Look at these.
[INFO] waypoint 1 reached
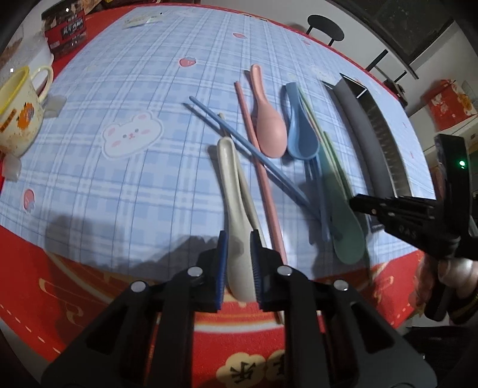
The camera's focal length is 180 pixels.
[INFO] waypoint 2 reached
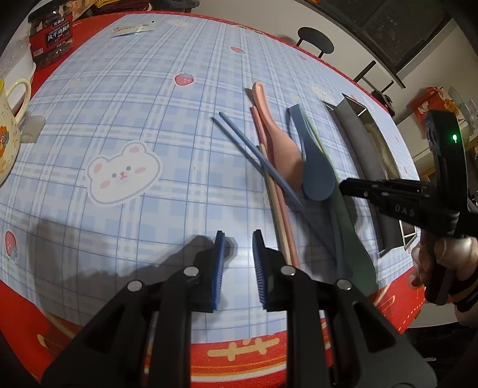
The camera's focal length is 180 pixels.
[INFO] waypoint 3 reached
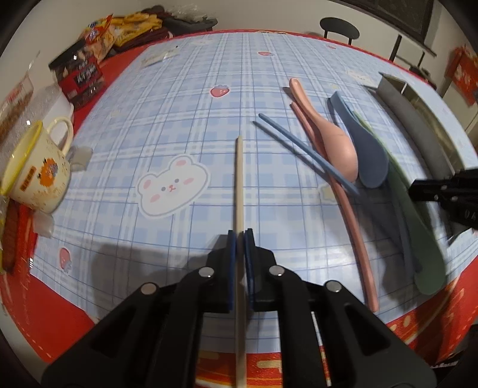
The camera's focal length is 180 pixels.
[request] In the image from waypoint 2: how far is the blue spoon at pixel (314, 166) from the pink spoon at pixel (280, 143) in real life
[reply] Estimated: 43 mm.
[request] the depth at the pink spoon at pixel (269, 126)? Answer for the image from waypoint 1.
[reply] Approximately 187 mm.
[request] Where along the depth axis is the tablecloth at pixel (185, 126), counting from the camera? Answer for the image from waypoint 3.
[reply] It's roughly 185 mm from the lens.
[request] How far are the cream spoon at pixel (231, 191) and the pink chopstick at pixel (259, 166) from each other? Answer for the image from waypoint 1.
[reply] I get 42 mm.
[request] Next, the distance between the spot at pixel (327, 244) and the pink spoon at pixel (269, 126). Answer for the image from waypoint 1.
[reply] It's about 145 mm.
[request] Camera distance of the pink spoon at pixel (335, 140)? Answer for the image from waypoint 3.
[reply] Maybe 148 mm.
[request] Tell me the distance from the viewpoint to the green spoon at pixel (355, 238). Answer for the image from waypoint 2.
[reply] Roughly 164 mm from the viewpoint.
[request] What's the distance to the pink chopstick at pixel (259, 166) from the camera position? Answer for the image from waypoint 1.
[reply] Approximately 181 mm.
